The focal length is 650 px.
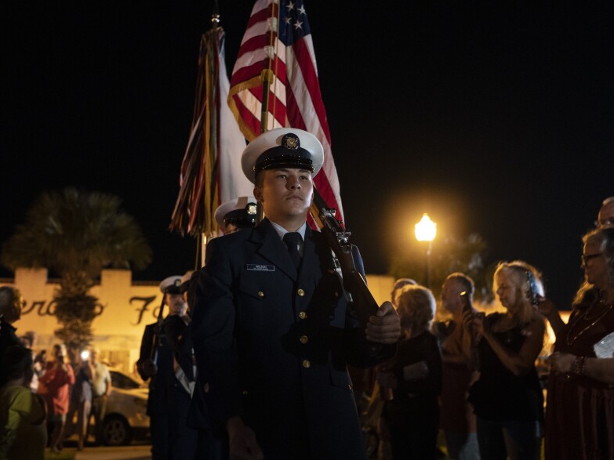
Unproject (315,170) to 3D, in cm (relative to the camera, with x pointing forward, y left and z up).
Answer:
(321, -4, 30)

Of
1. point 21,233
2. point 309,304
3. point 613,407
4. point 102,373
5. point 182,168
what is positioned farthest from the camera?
point 21,233

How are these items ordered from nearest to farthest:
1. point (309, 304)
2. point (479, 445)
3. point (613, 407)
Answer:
point (309, 304), point (613, 407), point (479, 445)

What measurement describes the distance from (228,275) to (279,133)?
82cm

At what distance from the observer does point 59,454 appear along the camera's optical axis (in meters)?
11.3

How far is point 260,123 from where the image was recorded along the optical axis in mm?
5989

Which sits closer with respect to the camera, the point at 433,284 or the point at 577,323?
the point at 577,323

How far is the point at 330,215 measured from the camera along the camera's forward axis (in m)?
2.87

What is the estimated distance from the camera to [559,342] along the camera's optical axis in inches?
172

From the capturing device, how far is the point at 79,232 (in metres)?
27.5

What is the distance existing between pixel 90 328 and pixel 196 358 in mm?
28467

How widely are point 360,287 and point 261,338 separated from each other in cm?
46

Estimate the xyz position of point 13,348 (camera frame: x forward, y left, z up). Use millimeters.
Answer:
(5702, 2616, -1056)

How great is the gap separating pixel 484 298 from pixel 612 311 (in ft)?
91.2

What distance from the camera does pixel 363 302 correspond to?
2509mm

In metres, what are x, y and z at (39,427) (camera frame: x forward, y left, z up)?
(5.70, 2.38, -1.76)

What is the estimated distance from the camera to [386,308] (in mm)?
2381

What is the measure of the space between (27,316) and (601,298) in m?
28.7

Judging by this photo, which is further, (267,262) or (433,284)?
(433,284)

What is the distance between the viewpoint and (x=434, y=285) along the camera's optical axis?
30565 mm

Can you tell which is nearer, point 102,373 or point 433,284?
point 102,373

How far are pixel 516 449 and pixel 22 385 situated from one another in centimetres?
426

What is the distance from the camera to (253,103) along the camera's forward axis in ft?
20.6
